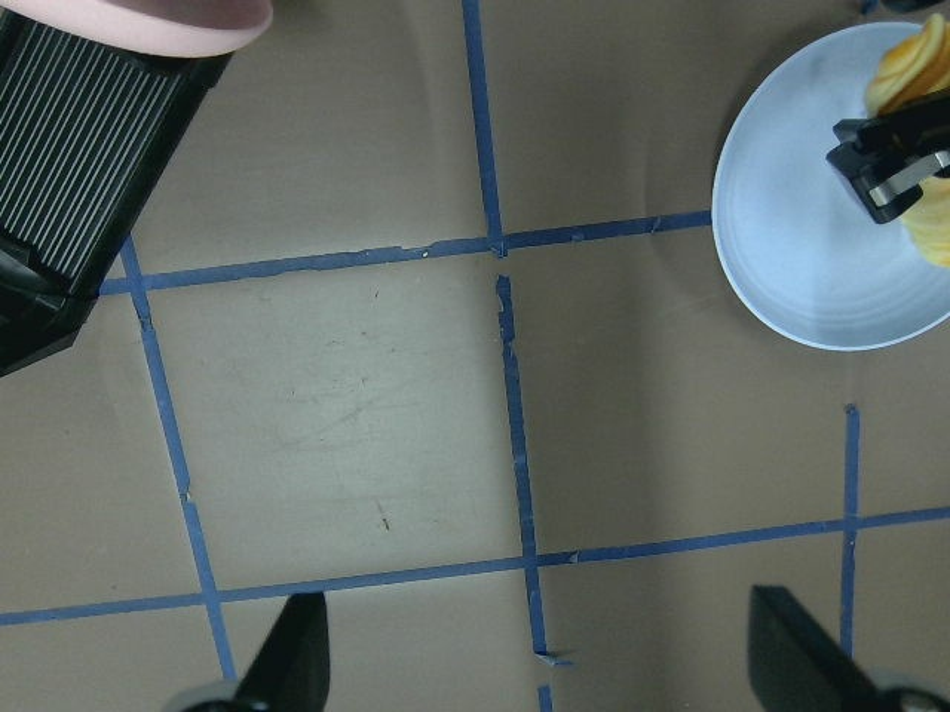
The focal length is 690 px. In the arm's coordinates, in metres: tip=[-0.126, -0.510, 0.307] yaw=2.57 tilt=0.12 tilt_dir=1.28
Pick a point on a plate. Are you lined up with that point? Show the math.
Plate: at (802, 223)
Where the gripper would land: (485, 340)
Error right in the picture ≈ 0.208 m
Error up in the picture ≈ 0.073 m
Picture right, in the arm's axes = (cos(yaw), sin(yaw)) = (cos(2.57), sin(2.57)) = (-0.841, 0.541)
Picture up, in the arm's axes = (-sin(yaw), cos(yaw)) = (-0.541, -0.841)
Move = error right × picture right + error up × picture up = 0.208 × (-0.841, 0.541) + 0.073 × (-0.541, -0.841) = (-0.214, 0.051) m
New position = tip + move = (-0.126, -0.510) + (-0.214, 0.051) = (-0.340, -0.459) m
Distance to move = √((-0.214)² + 0.051²) = 0.220 m
Lined up (within 0.02 m)? 0.220 ≥ 0.02, so no
